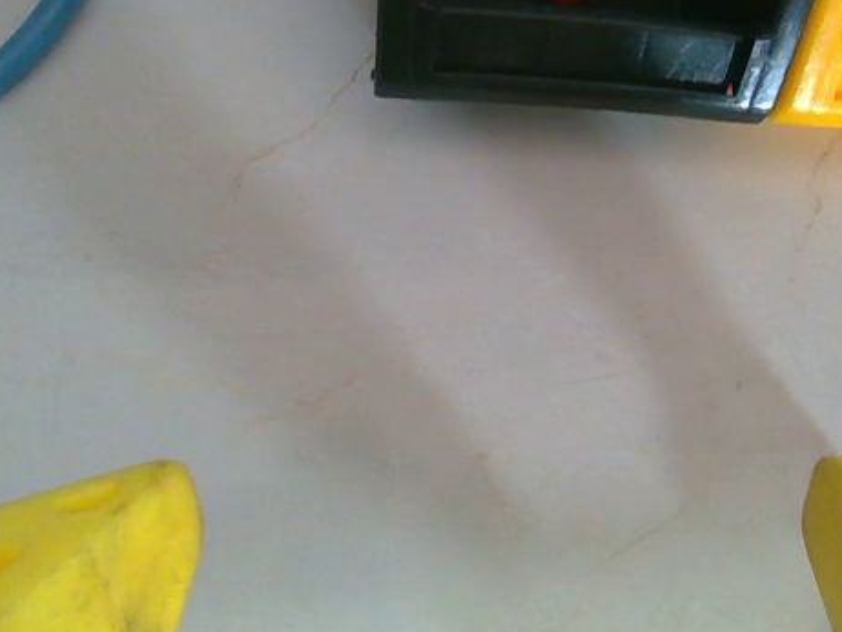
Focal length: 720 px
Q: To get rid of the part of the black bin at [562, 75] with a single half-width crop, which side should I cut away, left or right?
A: right
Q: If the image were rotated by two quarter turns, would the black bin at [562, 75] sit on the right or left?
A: left
